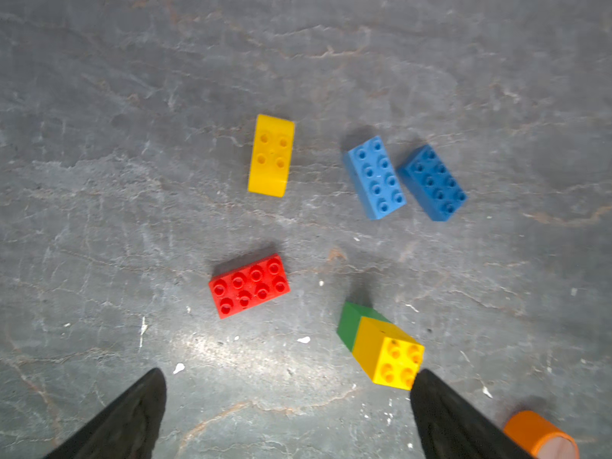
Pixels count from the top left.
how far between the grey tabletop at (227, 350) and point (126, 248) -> Taking depth into account, the grey tabletop at (227, 350) and point (126, 248) are 122 mm apart.
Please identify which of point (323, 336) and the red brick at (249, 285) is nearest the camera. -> Of point (323, 336) and the red brick at (249, 285), the one in front from the camera's view is the red brick at (249, 285).
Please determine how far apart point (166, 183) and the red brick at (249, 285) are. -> distance from point (166, 183) to the red brick at (249, 285) is roughly 109 mm
